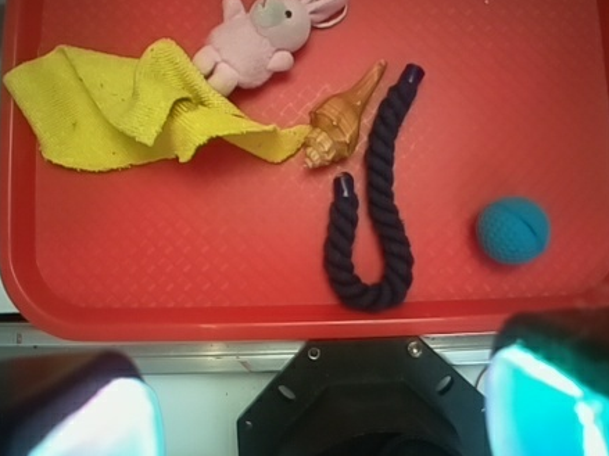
* **the point at (441, 161) range from camera:** 0.29 meters
* **viewer distance to the cloth at (117, 110):** 0.29 meters
* **the blue crocheted ball at (512, 229) depth:** 0.26 meters
* **depth at the bunny at (261, 29):** 0.28 meters
* **estimated depth of the tan shell toy at (344, 112):** 0.28 meters
* **distance from camera to the point at (437, 219):** 0.29 meters
